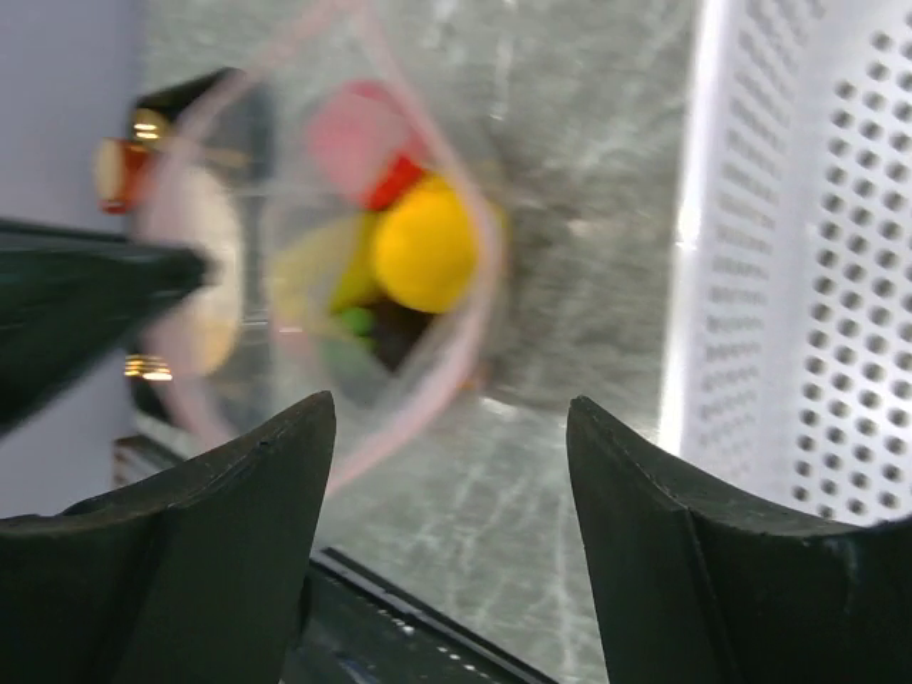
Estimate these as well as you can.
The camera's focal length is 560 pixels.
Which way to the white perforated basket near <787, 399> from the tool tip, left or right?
right
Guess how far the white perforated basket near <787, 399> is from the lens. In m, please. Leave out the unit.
0.256
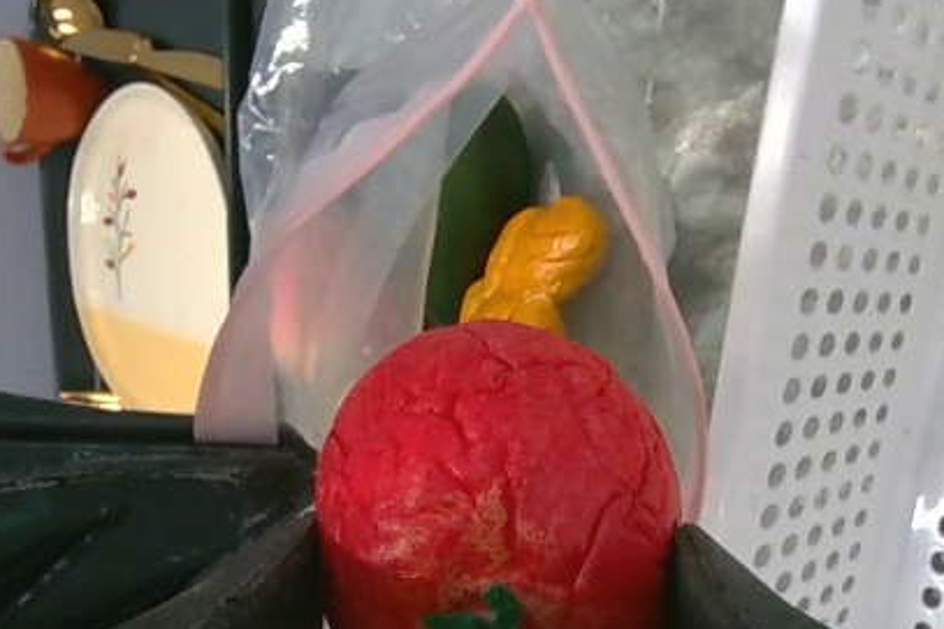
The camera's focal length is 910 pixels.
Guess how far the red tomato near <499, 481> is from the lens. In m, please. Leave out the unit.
0.122
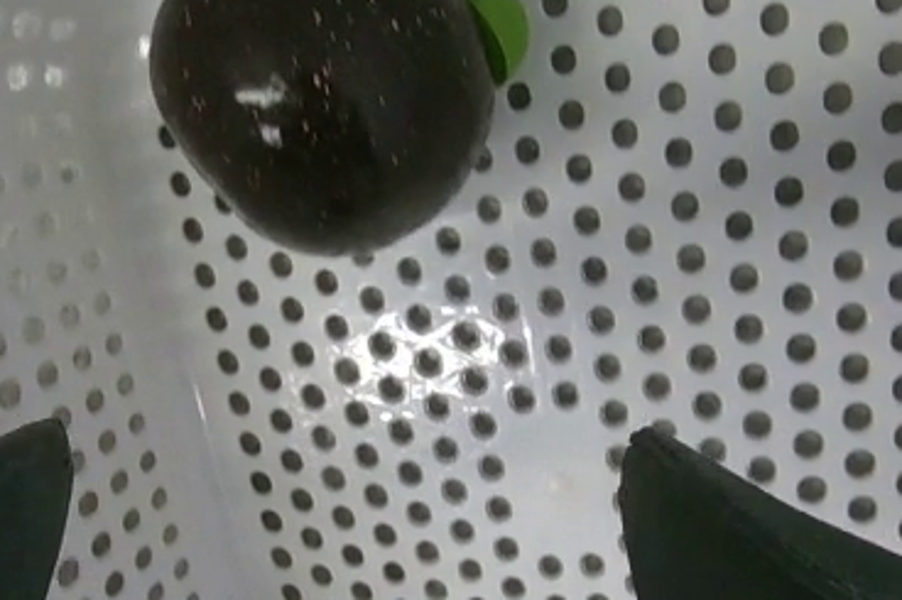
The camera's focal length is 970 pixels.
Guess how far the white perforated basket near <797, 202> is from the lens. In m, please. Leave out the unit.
0.204
